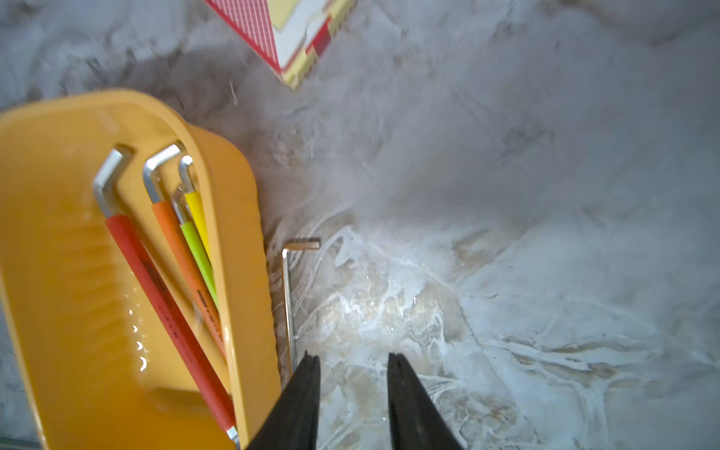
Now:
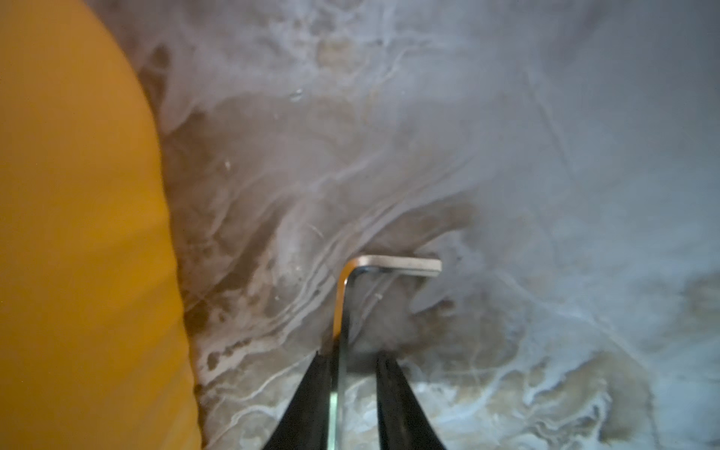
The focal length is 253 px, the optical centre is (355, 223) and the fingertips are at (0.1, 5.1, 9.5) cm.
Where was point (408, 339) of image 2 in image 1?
[337, 281]
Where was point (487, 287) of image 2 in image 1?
[366, 251]
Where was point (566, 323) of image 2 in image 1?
[406, 268]
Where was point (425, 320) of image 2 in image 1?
[342, 270]
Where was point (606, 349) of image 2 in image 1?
[430, 281]
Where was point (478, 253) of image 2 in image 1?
[359, 235]
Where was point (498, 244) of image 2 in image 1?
[367, 230]
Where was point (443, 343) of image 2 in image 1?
[353, 282]
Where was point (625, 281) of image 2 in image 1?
[425, 244]
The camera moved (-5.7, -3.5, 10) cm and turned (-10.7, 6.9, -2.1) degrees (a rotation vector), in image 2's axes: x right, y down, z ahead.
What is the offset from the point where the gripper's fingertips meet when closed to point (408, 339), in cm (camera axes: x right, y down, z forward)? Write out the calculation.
Same point in image 1: (337, 281)
Lens distortion: small
Without the rotation = (337, 281) rotated by (10.7, -6.9, 2.1) degrees = (305, 232)
Shift in y = 232 - 339 = -107 px
Pixels from centre = 232 - 223 = 9 px
Depth = (focal length * move down - pixels from centre * move ahead) / shift = (253 * (-3.5) - 9 * 10) / (-107) = (-885.5 - 90) / (-107) = -975.5 / (-107) = 9.1 cm
Right of the camera ≈ 1.9 cm
Down from the camera ≈ 3.9 cm
Offset = (right, down, depth) - fingertips = (1.9, 3.9, 9.1) - (0.1, 5.1, 9.5) = (1.8, -1.2, -0.4) cm
Between the fingers? maybe
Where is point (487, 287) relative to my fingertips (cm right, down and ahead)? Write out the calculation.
Same point in image 1: (366, 251)
Lens distortion: small
Without the rotation = (366, 251) rotated by (10.7, -6.9, 2.1) degrees = (335, 203)
Shift in x = 335 - 487 = -152 px
Pixels from centre = 335 - 355 = -20 px
Depth = (focal length * move right - pixels from centre * move ahead) / shift = (253 * (-5.7) - (-20) * 10) / (-152) = (-1442.1 - (-200)) / (-152) = -1242.1 / (-152) = 8.2 cm
Right of the camera ≈ 4.3 cm
Down from the camera ≈ 1.9 cm
Offset = (right, down, depth) - fingertips = (4.3, 1.9, 8.2) - (0.1, 5.1, 9.5) = (4.2, -3.2, -1.3) cm
Between the fingers? no
